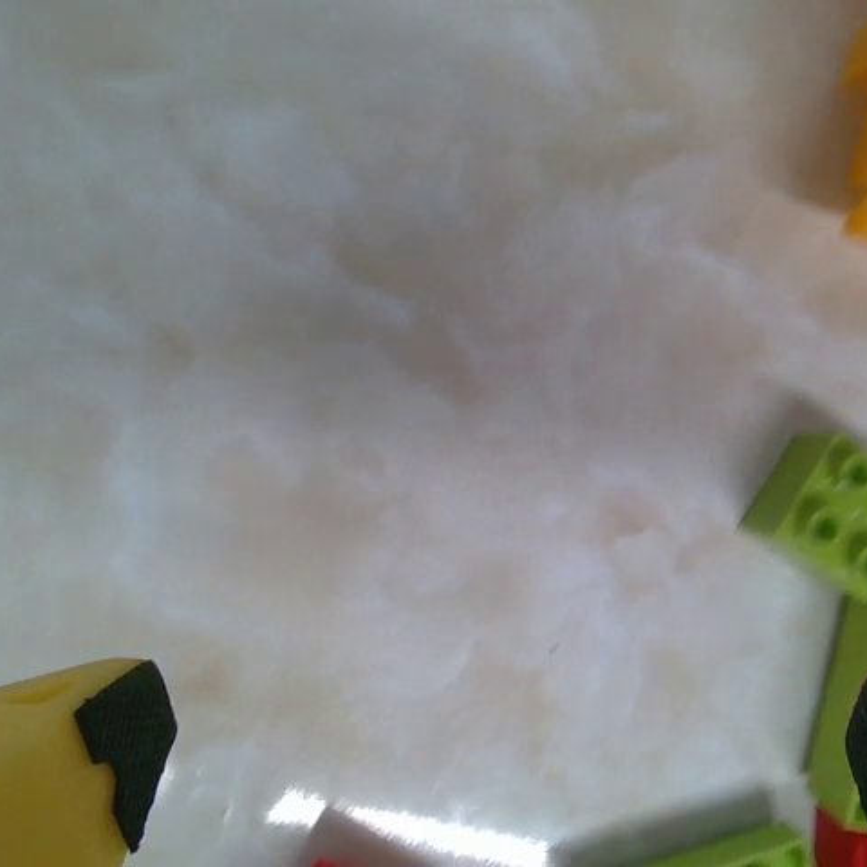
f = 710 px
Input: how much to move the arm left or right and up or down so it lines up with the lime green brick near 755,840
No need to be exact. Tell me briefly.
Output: 7 centimeters right and 10 centimeters down, then it's aligned.
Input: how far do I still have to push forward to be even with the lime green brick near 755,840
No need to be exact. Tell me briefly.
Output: Approximately 5 centimeters.
